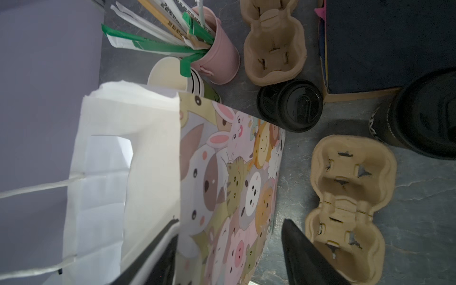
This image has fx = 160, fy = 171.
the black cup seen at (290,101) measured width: 4 inches
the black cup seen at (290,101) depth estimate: 11 inches
